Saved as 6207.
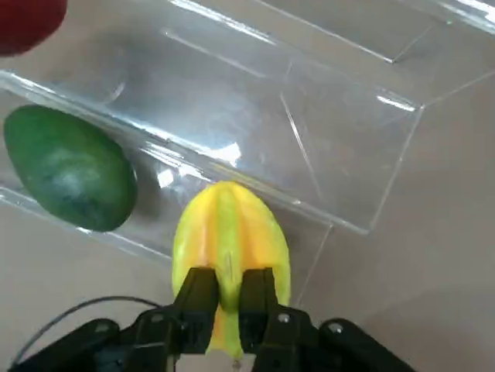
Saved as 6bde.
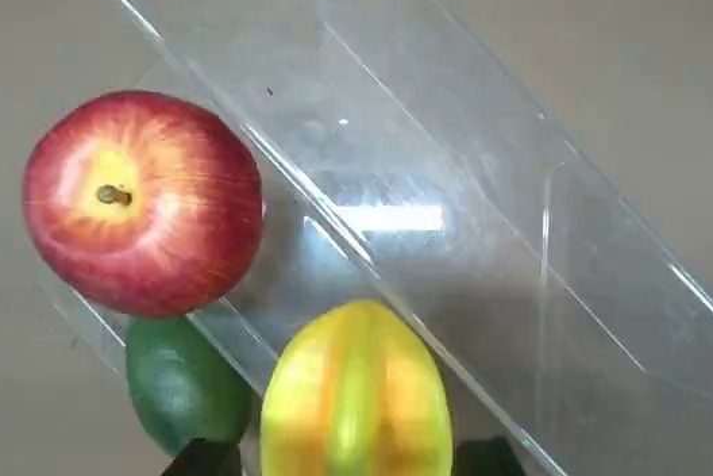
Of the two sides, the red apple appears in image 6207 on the left.
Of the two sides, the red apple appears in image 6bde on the left.
